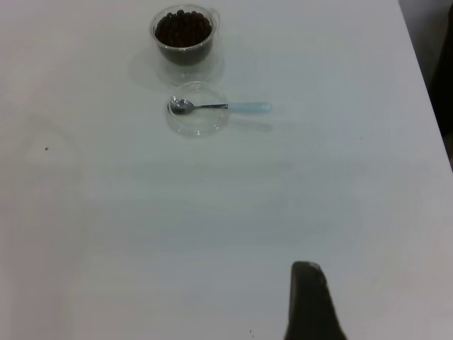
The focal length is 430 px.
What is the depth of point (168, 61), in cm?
59.6
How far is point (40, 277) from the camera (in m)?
0.482
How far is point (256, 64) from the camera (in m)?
0.630
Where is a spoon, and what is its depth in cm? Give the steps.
Location: (181, 106)
Endpoints: (169, 105), (268, 111)
Size in the image = √((268 - 169)² + (111 - 105)²) = 99 px
True size ≈ 13.6 cm
Distance = focal length · true size / size in the image = 430 · 13.6 / 99 = 59.1 cm
